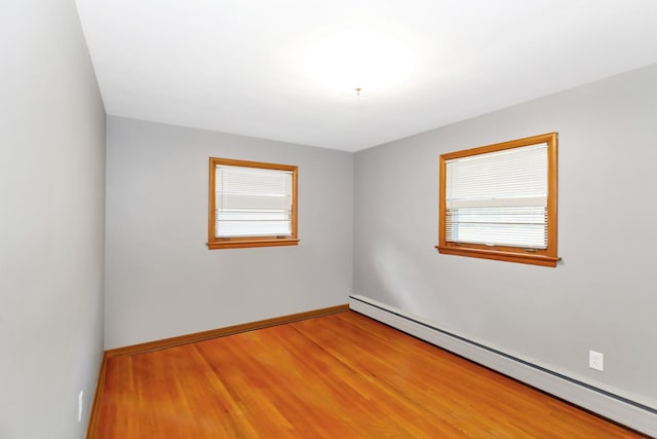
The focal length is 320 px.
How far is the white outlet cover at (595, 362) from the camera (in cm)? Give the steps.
Edge pixels: (596, 351), (596, 370)
True size ≈ 14.1 cm
Size in the image = 370 − 351 = 19 px
Depth = focal length × true size / size in the image = 320 × 14.1 / 19 = 237.5 cm
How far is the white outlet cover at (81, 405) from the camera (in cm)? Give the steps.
Edge pixels: (81, 390), (80, 421)
True size ≈ 17.0 cm
Size in the image = √((81 − 80)² + (421 − 390)²) = 31 px
Depth = focal length × true size / size in the image = 320 × 17.0 / 31 = 175.5 cm
